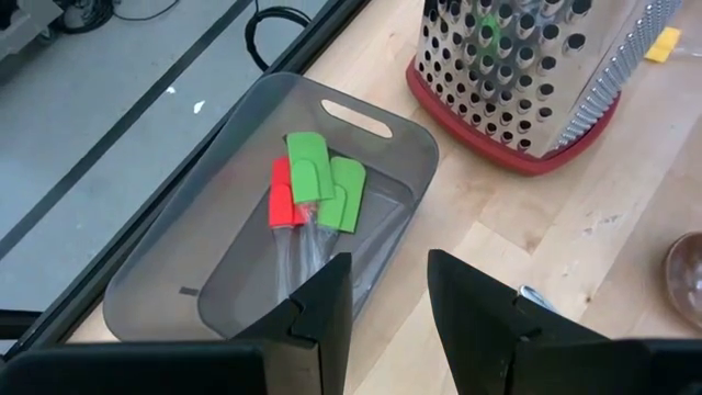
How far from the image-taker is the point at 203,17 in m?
1.572

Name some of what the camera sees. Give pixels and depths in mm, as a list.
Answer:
- red spatula (283, 198): 277 mm
- grey bin (144, 286): 289 mm

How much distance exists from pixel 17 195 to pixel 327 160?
1712mm

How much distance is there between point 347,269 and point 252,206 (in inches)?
8.93

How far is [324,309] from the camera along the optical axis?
0.225ft

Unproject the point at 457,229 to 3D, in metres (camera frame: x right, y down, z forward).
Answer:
(0.079, 0.022, 0.270)

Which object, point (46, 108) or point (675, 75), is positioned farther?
point (46, 108)

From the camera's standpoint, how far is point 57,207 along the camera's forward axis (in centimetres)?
134.0

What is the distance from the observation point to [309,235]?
27.2 cm

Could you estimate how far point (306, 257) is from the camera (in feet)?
0.881

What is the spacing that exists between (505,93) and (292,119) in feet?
0.592

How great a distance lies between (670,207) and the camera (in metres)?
0.252

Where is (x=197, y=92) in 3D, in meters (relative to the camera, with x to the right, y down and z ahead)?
(-0.630, -0.439, 1.429)

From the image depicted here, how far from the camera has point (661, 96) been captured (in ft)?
0.921

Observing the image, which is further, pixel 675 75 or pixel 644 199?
pixel 675 75

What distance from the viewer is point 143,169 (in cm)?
134.3

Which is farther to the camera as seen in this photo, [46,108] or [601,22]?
[46,108]

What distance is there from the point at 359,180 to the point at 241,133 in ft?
0.379
